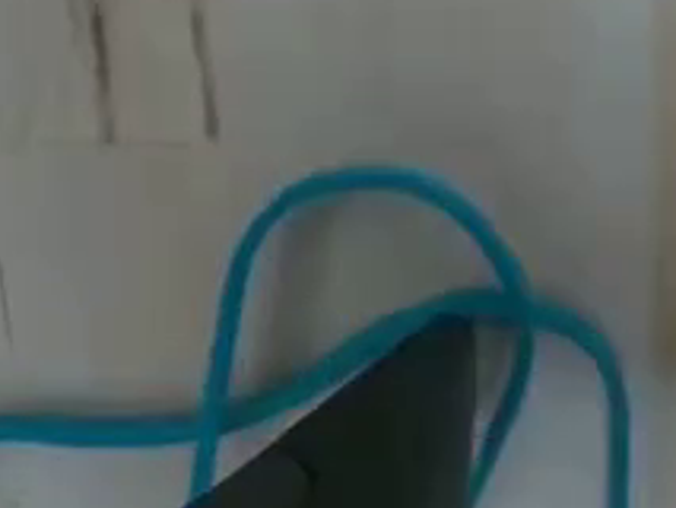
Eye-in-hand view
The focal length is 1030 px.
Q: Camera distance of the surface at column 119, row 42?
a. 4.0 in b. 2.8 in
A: a
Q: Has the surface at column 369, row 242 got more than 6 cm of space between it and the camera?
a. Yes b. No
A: a
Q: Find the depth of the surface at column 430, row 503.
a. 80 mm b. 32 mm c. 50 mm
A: a
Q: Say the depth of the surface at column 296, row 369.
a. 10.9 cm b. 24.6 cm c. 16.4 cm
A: a
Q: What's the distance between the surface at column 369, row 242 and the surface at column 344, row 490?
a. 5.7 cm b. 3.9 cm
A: b
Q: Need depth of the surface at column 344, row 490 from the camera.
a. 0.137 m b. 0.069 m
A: b
